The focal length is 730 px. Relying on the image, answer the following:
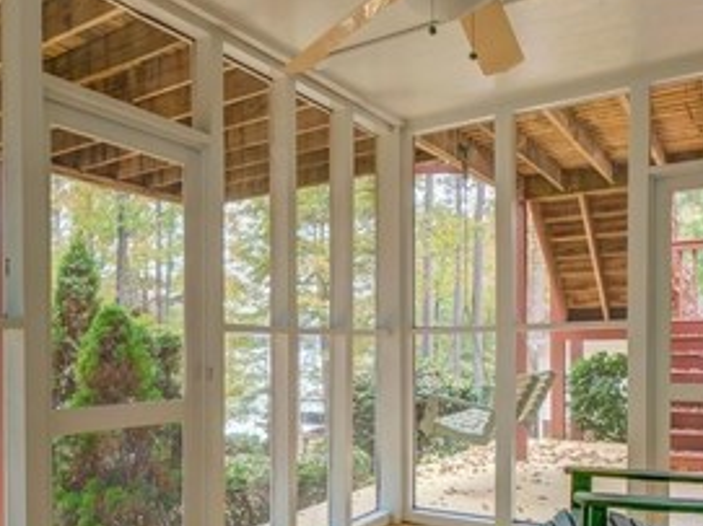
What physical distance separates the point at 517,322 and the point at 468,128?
4.38 ft

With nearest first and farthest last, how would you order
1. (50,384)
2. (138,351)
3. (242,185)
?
1. (50,384)
2. (138,351)
3. (242,185)

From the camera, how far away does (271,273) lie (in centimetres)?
385

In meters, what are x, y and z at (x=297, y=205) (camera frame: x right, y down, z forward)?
(-0.33, -0.31, 4.10)

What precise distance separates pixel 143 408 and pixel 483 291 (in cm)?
275

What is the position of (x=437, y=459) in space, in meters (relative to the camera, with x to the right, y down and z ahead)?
(0.53, 1.35, 5.17)

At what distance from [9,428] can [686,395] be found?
12.3ft

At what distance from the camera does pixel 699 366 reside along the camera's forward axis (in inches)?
183

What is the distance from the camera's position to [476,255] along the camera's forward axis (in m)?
5.17

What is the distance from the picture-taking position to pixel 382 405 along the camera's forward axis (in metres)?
5.07

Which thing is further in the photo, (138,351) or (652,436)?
(652,436)

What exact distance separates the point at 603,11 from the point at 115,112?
2334 millimetres

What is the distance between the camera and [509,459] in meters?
4.89

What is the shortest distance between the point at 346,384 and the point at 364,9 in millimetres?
2672

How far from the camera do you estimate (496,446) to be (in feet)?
16.2

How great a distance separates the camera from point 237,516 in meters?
3.60

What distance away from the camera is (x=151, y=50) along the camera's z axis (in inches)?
128

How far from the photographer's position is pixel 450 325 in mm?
5158

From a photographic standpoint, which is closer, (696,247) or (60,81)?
(60,81)

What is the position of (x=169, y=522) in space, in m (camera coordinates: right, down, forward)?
(-0.81, 1.18, 3.13)

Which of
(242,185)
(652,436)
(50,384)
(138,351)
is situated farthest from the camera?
(652,436)

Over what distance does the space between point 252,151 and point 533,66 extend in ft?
5.56
